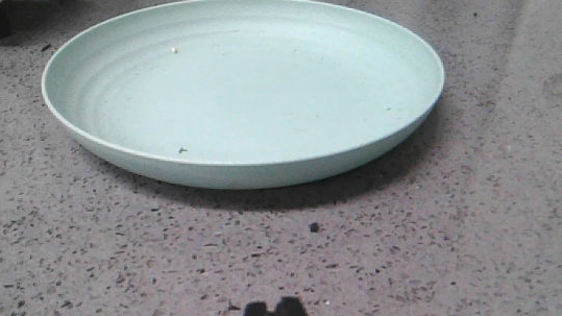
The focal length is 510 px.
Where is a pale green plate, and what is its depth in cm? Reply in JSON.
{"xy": [243, 84], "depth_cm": 29.6}
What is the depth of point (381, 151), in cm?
21.5
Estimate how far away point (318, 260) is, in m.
0.189
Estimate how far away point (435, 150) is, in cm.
24.8
